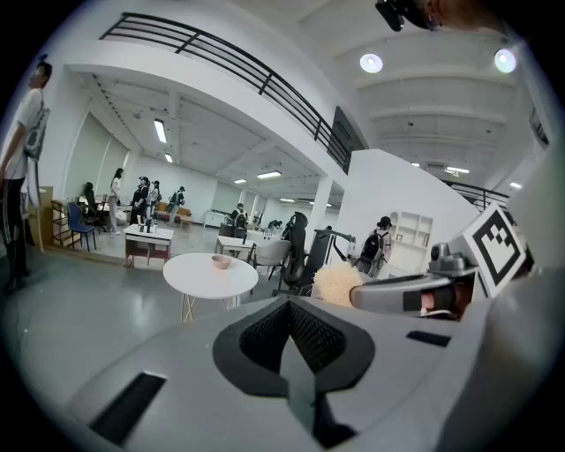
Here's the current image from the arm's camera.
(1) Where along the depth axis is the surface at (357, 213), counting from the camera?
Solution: Roughly 3.170 metres.
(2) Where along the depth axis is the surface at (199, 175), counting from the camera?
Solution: Roughly 5.239 metres.
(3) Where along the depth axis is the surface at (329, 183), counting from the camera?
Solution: Roughly 3.114 metres.
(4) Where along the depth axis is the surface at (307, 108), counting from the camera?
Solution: Roughly 2.374 metres.
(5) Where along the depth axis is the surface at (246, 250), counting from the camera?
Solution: Roughly 2.091 metres.
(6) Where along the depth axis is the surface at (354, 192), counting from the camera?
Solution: Roughly 3.332 metres.
